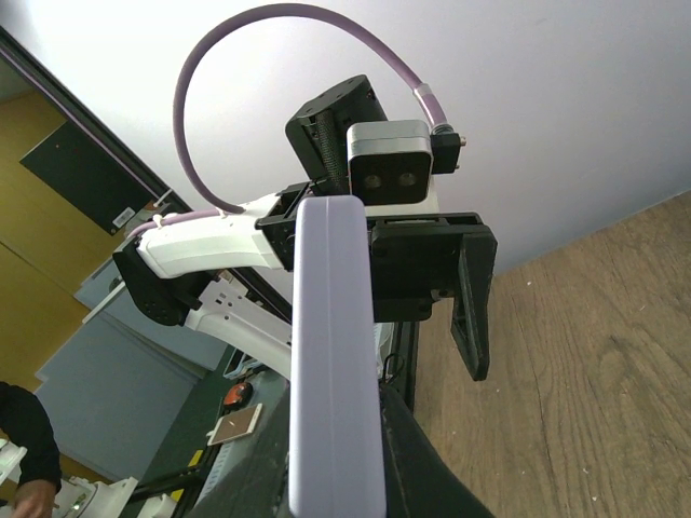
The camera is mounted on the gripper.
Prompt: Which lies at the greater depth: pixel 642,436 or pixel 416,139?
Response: pixel 642,436

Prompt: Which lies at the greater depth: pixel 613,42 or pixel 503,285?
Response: pixel 503,285

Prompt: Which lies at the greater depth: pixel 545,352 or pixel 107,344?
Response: pixel 107,344

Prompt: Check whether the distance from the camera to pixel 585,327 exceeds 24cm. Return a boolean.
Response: true

